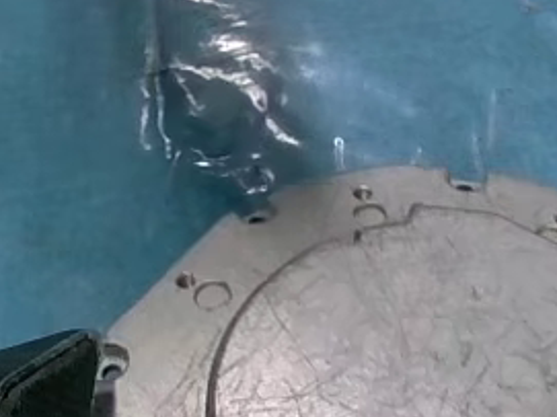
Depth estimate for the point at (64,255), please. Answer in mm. Roughly 176 millimetres from the viewpoint.
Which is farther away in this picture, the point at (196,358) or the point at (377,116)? Farther: the point at (377,116)
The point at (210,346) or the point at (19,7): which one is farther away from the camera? The point at (19,7) is further away.
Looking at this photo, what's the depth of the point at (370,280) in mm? I'd estimate 105 millimetres.
